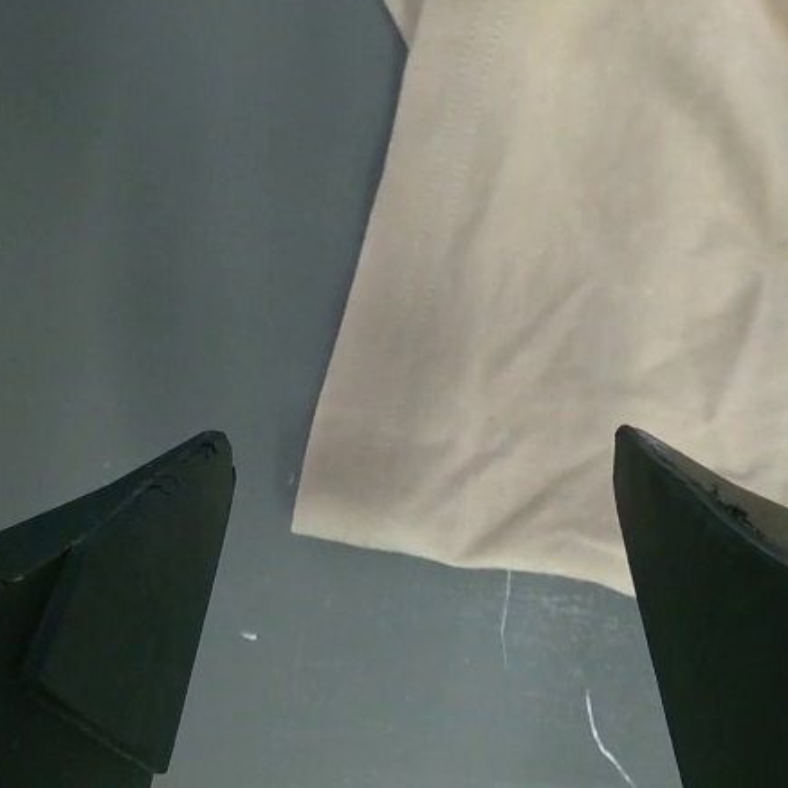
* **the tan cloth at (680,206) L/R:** right
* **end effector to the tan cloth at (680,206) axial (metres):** 0.09
